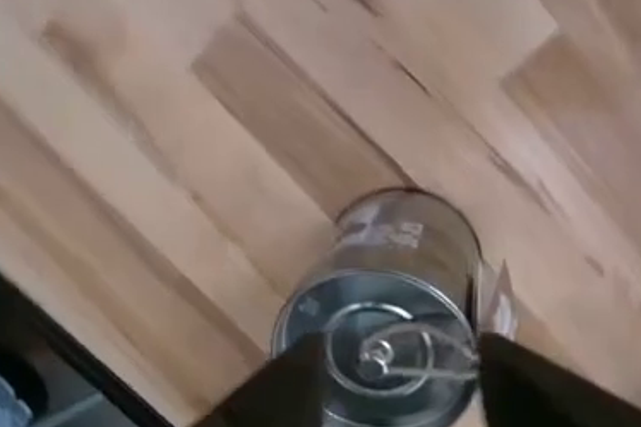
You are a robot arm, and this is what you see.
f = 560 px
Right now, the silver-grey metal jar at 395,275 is 7.8cm from the gripper tips.
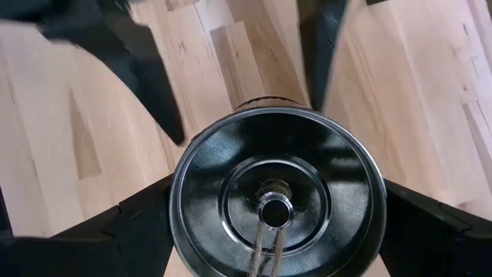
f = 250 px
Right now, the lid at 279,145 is 3.0cm from the gripper tips.
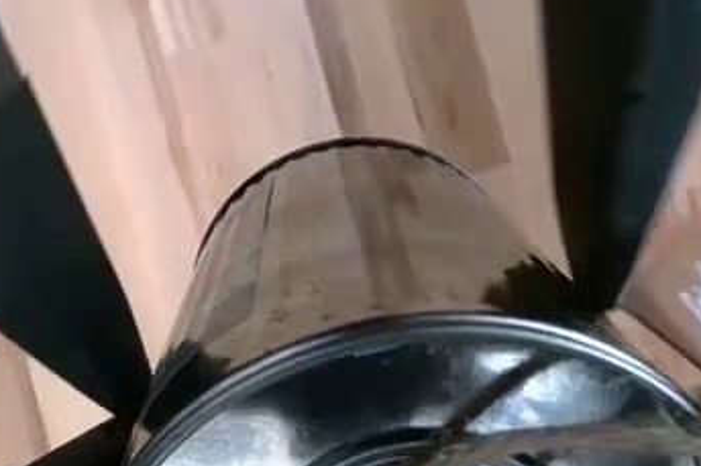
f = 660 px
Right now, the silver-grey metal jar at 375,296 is 4.4cm from the gripper tips.
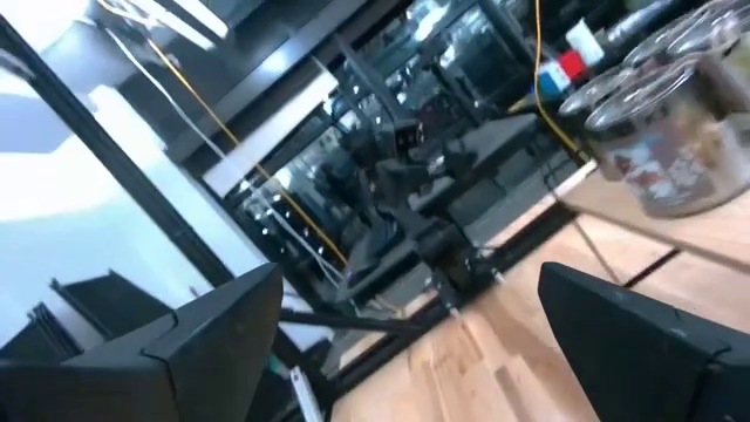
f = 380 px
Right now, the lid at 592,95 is 36.3cm from the gripper tips.
